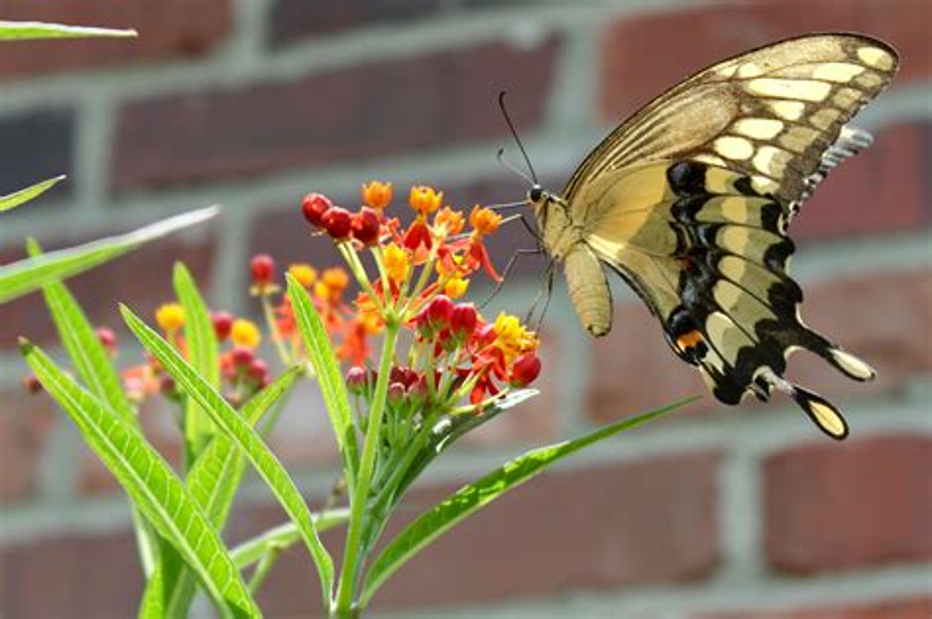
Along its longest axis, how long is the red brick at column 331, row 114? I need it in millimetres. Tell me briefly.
183 mm end to end.
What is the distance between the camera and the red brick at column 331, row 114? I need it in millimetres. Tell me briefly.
Approximately 1141 mm.
